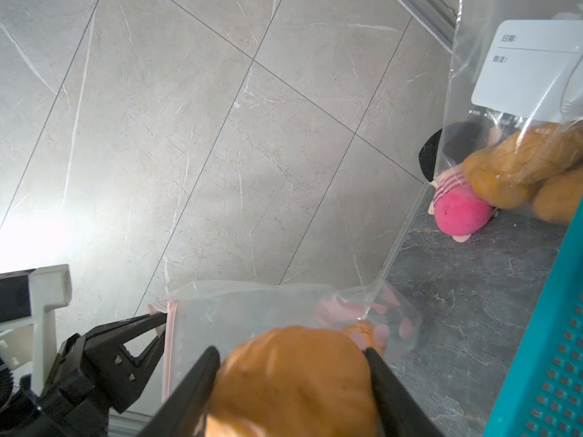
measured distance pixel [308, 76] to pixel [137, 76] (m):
0.313
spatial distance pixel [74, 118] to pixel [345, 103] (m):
0.505
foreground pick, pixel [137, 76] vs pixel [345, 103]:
pixel [137, 76]
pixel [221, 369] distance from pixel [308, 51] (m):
0.544
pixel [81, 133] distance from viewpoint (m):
0.433
